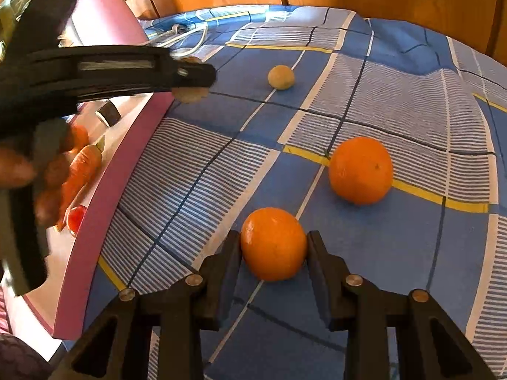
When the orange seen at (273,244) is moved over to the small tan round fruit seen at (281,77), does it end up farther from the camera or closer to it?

farther

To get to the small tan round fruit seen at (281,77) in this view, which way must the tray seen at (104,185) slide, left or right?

right

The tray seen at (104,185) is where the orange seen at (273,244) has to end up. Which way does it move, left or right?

left

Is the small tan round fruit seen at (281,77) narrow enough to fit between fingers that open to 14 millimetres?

no

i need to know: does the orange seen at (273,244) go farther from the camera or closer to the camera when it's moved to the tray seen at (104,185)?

farther

